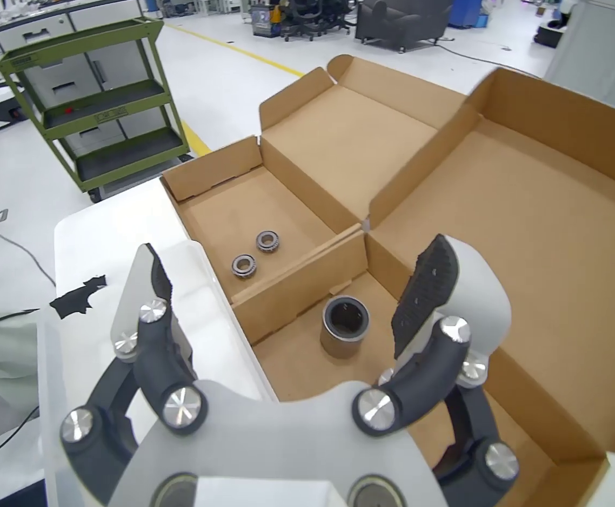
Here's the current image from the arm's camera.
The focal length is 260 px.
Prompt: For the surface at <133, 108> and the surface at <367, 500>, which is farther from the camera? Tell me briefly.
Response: The surface at <133, 108> lies farther out.

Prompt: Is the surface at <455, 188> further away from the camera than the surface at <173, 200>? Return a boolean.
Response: False

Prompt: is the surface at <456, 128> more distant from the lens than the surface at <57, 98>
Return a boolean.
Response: False

